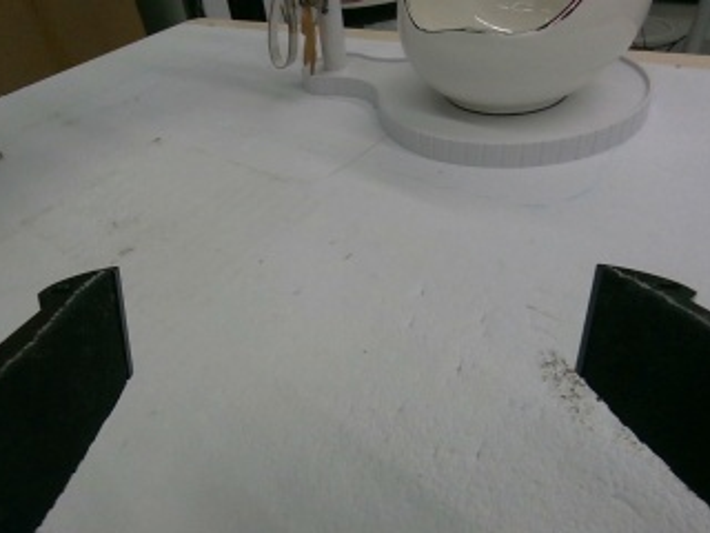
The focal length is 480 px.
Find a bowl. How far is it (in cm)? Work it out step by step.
Position in the image: (506, 54)
Endpoints: (409, 56), (617, 56)
Size in pixels = 617 - 409 = 208 px
Actual size ~ 11.0 cm
Depth = focal length * actual size / size in pixels = 480 * 11.0 / 208 = 25.4 cm
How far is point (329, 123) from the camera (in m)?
0.35
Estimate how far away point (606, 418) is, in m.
0.15
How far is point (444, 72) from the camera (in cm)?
27.6
